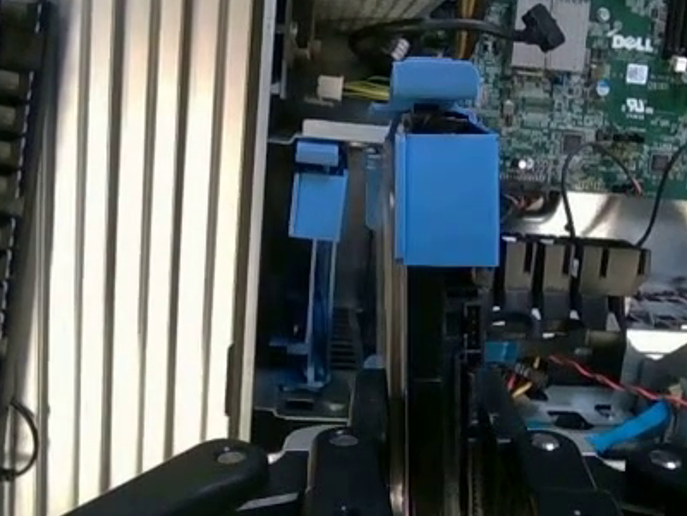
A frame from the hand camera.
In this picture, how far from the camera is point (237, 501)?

0.104 m.

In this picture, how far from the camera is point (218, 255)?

0.440 m.

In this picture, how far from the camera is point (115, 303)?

0.445 m.

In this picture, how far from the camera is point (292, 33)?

0.278 m.

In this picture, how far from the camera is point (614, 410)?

0.355 m.

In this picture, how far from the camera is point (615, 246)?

0.355 m.

